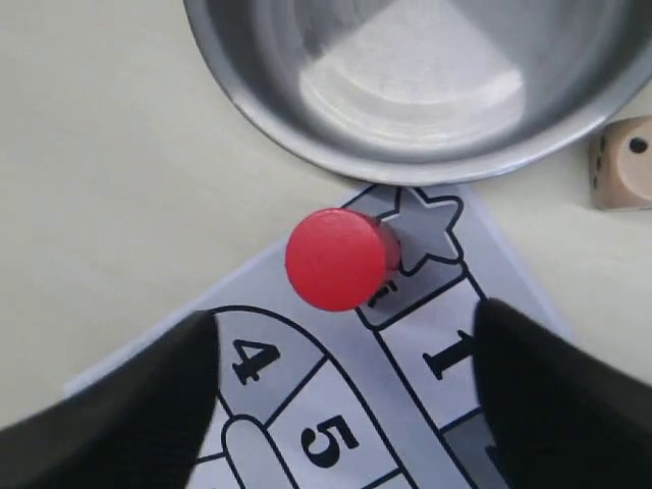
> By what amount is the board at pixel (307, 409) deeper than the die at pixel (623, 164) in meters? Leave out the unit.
0.052
